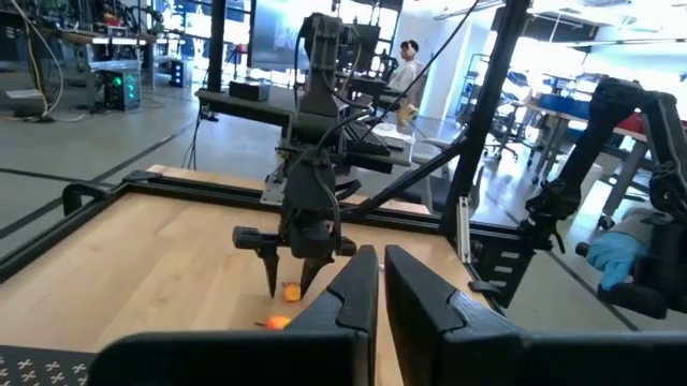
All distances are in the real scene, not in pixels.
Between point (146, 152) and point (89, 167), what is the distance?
0.557 metres

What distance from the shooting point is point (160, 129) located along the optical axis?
3977mm

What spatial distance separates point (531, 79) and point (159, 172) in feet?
16.772

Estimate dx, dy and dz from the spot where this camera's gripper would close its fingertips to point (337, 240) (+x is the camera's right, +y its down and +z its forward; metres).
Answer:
(-0.022, 0.038, 0.344)

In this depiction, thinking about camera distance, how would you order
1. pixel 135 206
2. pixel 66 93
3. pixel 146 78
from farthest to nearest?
pixel 146 78
pixel 66 93
pixel 135 206

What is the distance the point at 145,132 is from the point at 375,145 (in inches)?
137.91

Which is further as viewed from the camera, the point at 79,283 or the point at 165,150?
the point at 165,150

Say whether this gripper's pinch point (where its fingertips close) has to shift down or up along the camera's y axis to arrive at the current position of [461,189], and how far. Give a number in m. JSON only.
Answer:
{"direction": "up", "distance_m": 0.036}

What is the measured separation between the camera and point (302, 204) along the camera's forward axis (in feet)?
1.368

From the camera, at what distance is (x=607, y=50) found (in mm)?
4459

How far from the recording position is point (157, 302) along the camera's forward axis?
470 millimetres

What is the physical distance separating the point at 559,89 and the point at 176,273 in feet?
17.046

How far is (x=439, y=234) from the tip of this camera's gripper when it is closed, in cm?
76.0

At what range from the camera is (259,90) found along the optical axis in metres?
1.209

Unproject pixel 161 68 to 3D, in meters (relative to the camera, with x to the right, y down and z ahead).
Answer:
(-2.958, -2.060, 5.519)

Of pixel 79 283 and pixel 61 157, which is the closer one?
pixel 79 283

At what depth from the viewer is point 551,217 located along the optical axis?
843mm

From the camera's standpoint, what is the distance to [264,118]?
1.197 metres

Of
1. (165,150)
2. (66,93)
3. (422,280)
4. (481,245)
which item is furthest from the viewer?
(66,93)

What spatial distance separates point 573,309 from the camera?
2159mm

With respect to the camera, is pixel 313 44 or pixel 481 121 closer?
pixel 313 44

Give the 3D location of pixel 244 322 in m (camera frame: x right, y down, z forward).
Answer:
(-0.138, 0.169, 0.467)

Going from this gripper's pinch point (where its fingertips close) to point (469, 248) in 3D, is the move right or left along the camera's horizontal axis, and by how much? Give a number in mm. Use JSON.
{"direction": "right", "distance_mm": 260}

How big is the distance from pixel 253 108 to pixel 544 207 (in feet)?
3.042

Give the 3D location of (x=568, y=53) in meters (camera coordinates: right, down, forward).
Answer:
(2.936, -1.901, 4.550)

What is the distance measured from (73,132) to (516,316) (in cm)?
414.4

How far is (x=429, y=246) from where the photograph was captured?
0.775 metres
